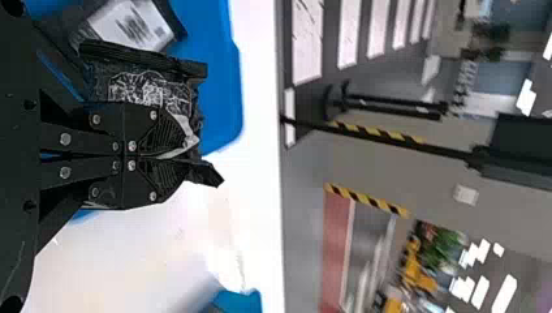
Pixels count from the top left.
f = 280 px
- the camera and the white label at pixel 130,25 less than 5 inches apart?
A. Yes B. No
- B.
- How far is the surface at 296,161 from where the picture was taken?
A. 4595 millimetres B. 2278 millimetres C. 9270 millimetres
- B.
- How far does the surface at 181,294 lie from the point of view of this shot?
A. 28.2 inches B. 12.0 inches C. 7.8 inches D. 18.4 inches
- D.
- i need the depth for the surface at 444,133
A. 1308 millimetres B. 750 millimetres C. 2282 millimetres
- C.
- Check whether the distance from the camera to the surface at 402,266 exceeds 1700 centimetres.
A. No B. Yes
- A.
